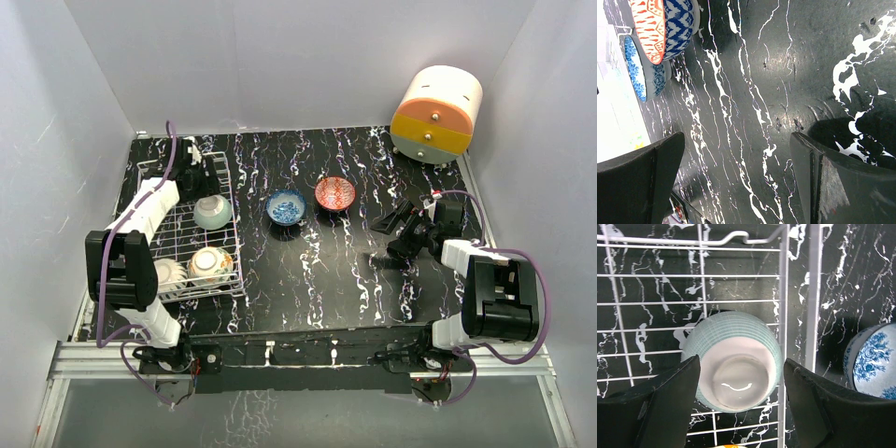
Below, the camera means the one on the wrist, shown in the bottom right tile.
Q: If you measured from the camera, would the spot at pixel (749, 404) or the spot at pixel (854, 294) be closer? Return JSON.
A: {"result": "spot at pixel (749, 404)"}
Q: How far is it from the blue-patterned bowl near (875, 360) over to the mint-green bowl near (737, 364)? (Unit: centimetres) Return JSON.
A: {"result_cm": 25.4}
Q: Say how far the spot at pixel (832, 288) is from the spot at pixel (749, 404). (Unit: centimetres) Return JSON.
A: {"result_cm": 20.6}
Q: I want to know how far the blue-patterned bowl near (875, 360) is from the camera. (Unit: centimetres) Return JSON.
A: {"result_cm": 28.7}
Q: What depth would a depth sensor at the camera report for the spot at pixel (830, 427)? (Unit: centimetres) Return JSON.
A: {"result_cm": 6.8}
